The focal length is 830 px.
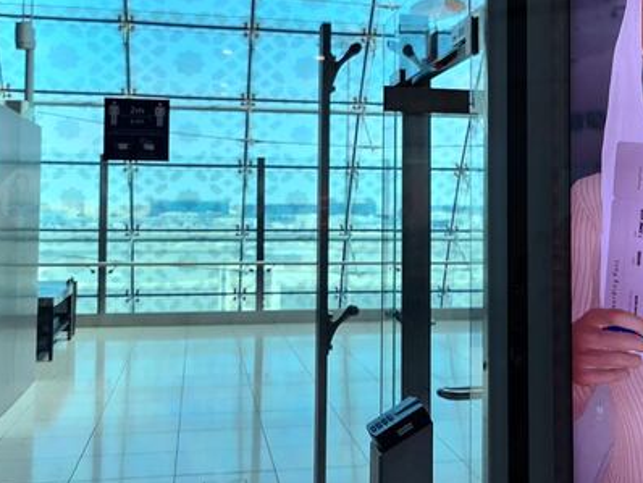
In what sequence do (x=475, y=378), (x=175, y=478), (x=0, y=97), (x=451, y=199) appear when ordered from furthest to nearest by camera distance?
(x=0, y=97), (x=175, y=478), (x=451, y=199), (x=475, y=378)

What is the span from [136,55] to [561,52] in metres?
11.7

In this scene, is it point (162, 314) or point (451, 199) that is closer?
point (451, 199)

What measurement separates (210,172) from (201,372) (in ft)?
7.46

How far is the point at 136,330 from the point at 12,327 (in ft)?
7.49

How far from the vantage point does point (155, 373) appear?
629 cm

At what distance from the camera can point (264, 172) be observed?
19.1ft

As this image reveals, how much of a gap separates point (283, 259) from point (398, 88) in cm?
358

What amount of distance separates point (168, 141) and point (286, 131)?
4.89 feet

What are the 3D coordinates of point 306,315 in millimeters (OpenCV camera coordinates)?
(-110, 601, 6982)

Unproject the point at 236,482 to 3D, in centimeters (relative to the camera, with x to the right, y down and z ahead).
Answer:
(-39, 113, 412)

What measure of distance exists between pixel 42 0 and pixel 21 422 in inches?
107

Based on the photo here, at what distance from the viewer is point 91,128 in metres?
5.31

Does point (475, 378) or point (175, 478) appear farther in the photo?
point (175, 478)

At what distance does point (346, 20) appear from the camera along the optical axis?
430 centimetres

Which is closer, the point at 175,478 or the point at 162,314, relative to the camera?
the point at 175,478

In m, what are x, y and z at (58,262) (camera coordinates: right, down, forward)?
(-2.10, 0.15, 7.12)

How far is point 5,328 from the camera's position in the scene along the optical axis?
5.50 m

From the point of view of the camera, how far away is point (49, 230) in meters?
7.04

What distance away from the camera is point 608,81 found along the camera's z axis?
33.5 inches

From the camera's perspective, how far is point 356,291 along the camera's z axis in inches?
155

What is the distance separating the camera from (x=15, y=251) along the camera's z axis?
18.8 ft

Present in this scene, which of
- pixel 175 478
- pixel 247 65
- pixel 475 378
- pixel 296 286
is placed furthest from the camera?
pixel 247 65
